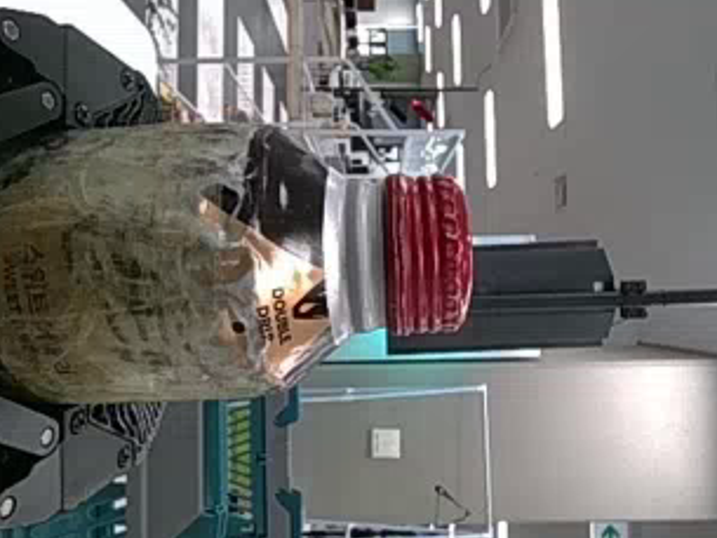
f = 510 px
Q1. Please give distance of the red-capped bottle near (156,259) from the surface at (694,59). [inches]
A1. 127.4 in.

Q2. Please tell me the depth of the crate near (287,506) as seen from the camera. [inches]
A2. 23.7 in.

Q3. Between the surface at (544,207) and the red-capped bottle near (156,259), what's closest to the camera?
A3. The red-capped bottle near (156,259).

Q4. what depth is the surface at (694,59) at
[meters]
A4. 2.590 m.

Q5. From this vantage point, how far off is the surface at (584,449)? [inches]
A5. 87.9 in.

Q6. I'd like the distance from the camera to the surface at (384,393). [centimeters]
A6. 215.2 cm.

